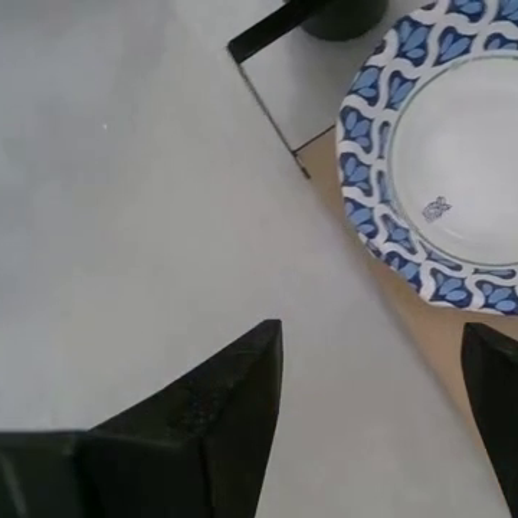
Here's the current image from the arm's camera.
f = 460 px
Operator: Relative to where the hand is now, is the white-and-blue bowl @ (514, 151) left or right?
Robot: right
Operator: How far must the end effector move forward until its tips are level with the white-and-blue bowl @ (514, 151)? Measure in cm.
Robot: 20.3 centimeters
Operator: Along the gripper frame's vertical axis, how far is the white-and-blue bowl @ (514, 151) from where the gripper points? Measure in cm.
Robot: up by 1.7 centimeters
